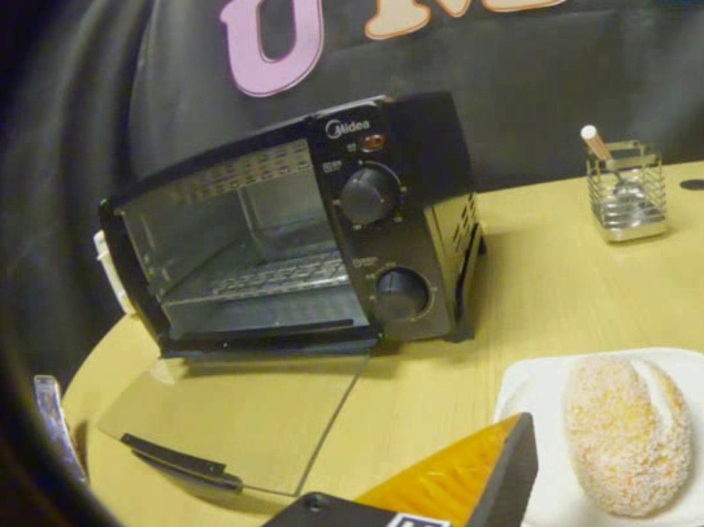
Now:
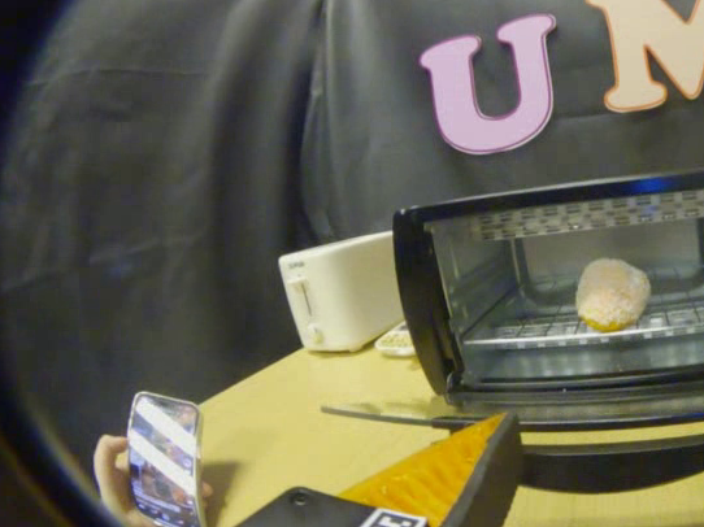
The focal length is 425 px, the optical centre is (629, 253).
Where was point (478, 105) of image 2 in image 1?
[263, 50]
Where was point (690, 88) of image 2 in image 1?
[456, 7]
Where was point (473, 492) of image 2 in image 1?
on the gripper
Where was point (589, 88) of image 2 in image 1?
[356, 20]
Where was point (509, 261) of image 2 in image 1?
[237, 212]
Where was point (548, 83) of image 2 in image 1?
[320, 20]
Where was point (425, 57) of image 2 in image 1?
[224, 12]
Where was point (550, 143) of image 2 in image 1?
[323, 77]
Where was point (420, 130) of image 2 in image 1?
[218, 81]
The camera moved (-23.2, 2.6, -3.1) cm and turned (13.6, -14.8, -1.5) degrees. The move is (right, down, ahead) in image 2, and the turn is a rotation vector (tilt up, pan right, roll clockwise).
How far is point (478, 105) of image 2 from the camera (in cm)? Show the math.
In image 1: (263, 50)
Lens distortion: too large to triangulate
Depth ≈ 78.7 cm
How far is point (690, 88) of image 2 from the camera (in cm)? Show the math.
In image 1: (456, 7)
Lens distortion: too large to triangulate
Depth ≈ 73.8 cm
